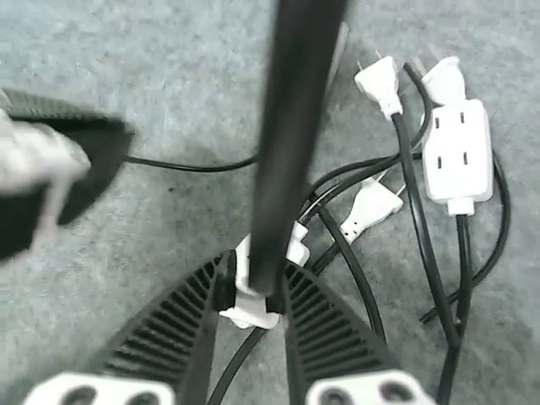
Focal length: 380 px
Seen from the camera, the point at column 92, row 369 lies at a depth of 0.078 m.
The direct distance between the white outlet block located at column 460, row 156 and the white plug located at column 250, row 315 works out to 0.132 m.
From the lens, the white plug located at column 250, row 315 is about 0.132 m away.
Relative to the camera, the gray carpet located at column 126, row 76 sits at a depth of 0.258 m.
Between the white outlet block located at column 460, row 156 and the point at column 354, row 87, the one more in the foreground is the white outlet block located at column 460, row 156.
